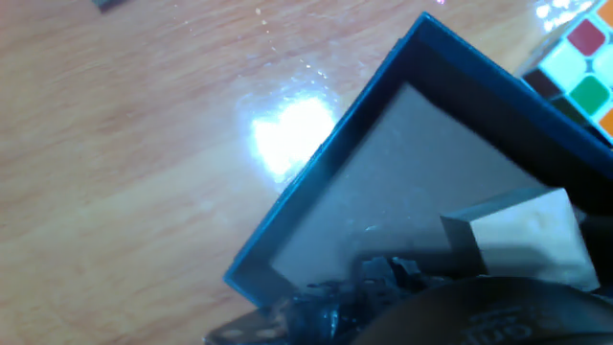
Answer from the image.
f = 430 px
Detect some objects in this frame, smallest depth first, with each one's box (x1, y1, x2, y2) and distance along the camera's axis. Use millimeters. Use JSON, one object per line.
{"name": "white block", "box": [442, 189, 600, 290], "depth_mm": 203}
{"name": "Rubik's cube", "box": [520, 0, 613, 146], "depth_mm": 204}

